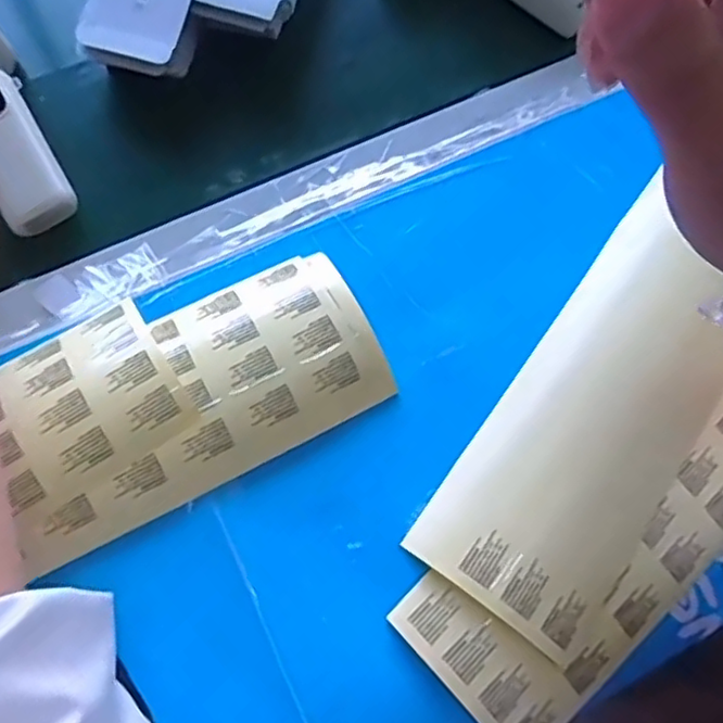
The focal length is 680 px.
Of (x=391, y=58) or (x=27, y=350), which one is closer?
(x=27, y=350)

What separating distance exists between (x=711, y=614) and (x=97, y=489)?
31.6 centimetres

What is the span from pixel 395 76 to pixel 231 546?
0.321 meters

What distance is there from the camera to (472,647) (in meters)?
0.332

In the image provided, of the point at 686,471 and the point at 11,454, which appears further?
the point at 686,471

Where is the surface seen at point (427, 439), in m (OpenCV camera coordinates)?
(0.036, 0.042, 0.377)

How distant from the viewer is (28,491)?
0.326 m

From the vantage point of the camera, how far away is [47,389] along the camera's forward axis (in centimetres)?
34.0

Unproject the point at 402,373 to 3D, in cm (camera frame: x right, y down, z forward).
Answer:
(2.2, 0.6, 37.6)

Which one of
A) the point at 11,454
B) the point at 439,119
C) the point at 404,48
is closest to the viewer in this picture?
the point at 11,454

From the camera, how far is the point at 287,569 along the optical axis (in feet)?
1.153

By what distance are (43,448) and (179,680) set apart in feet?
0.422

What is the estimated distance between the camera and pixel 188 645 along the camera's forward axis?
338 millimetres

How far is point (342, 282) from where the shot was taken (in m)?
0.374

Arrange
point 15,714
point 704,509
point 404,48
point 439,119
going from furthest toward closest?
point 404,48 > point 439,119 > point 704,509 > point 15,714

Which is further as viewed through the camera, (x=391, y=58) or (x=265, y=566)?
(x=391, y=58)

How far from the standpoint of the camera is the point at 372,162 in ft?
1.403

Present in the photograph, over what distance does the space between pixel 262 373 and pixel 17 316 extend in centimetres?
14.9

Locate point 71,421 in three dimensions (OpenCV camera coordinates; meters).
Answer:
(-0.144, 0.030, 0.334)

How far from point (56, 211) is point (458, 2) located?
32.4cm

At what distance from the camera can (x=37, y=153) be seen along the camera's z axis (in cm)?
39.6

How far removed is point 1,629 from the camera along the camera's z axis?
0.755 ft

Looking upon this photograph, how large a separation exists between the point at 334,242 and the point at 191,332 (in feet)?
0.335
